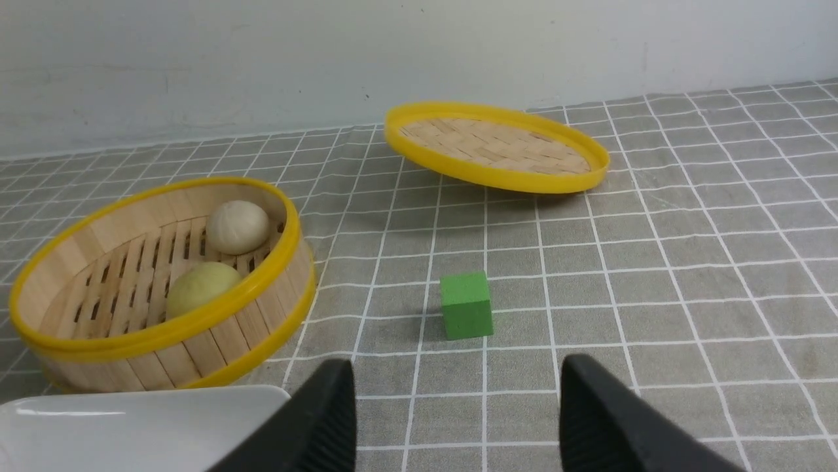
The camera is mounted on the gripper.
To grasp the green cube, the gripper must open about 0.033 metres.
distance from the plate at (499, 148) to the green cube at (463, 287) is roughly 0.245 metres
Of the green cube and the plate at (499, 148), the one nearer the lens is the green cube.
